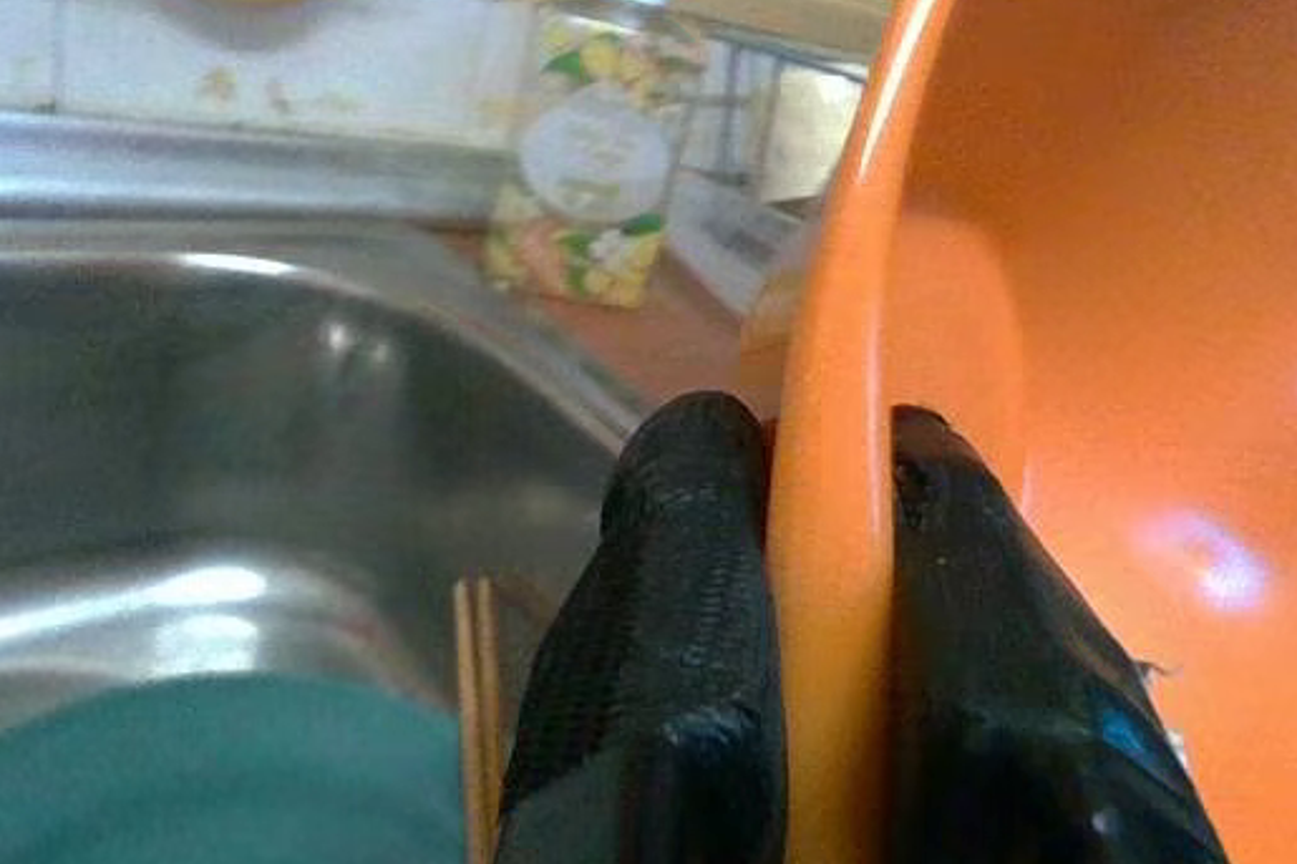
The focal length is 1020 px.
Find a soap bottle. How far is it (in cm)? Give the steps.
Pixel: (613, 64)
Edge pixels: (529, 63), (691, 99)
Size in pixels = sqrt((691 - 529)^2 + (99 - 63)^2) = 166 px
True size: about 6.9 cm
Distance = focal length * true size / size in pixels = 1020 * 6.9 / 166 = 42.4 cm
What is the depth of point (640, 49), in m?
0.42
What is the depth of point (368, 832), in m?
0.31
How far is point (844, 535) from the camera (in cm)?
7.0
